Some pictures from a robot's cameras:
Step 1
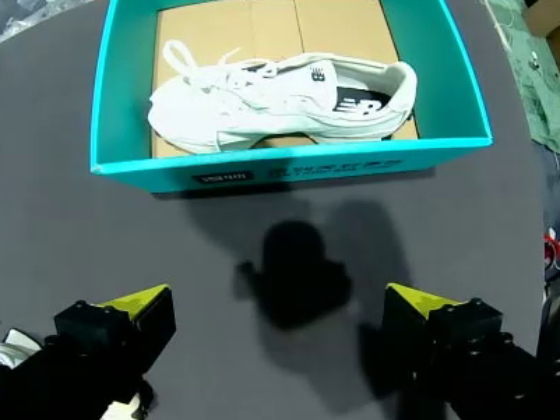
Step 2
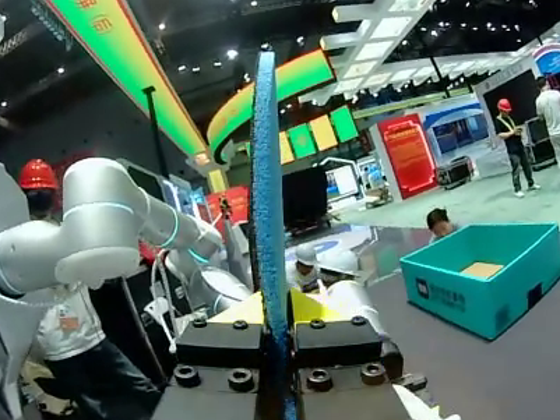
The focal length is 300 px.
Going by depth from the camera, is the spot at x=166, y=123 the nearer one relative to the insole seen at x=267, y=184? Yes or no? no
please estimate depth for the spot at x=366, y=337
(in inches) about 3.3in
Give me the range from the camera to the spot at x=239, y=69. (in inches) about 280.9in
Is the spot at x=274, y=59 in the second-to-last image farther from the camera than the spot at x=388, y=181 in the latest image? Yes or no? no
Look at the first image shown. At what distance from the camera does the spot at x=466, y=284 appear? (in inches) about 14.3in
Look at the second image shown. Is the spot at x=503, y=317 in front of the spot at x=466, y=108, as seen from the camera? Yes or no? yes
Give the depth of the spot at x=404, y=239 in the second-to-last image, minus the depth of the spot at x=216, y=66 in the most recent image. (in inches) -253.6in
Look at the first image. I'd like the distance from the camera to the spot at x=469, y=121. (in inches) about 9.9in
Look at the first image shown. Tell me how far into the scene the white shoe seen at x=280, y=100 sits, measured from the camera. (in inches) about 9.8in
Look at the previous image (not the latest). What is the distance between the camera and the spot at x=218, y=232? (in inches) about 13.8in
